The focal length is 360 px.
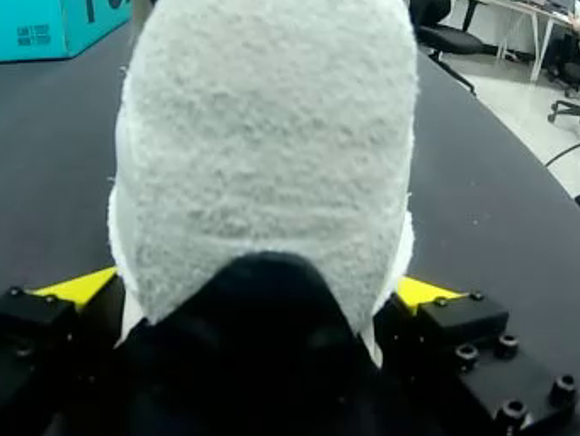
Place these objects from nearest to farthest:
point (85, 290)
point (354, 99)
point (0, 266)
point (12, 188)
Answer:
point (354, 99)
point (85, 290)
point (0, 266)
point (12, 188)

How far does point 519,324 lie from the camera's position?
13.4 centimetres

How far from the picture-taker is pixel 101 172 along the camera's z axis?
0.581 feet

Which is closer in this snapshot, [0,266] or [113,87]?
[0,266]

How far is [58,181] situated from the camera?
0.167 metres

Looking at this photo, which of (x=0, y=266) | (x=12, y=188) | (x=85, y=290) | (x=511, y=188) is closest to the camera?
(x=85, y=290)

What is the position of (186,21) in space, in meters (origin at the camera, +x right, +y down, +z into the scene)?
(-0.016, -0.030, 0.048)

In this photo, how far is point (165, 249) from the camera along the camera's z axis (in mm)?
61

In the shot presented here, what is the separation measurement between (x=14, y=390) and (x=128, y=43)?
399 mm

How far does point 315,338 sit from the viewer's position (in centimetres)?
6.9

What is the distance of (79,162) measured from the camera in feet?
0.593

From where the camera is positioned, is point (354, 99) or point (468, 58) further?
point (468, 58)

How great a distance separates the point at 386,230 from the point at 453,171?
175 mm

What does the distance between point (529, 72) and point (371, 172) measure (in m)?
4.181

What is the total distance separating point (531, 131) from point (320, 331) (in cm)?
250.5

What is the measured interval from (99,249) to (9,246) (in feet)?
0.157

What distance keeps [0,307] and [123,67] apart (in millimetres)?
297

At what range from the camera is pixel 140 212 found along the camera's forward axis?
5.8cm

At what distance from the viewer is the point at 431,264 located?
15.7cm

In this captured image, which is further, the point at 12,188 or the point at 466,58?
the point at 466,58

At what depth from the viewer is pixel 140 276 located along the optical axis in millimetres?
63

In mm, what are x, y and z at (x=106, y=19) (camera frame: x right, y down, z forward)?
(-229, -243, 355)

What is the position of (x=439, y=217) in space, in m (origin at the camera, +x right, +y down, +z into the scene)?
(0.081, 0.002, 0.182)
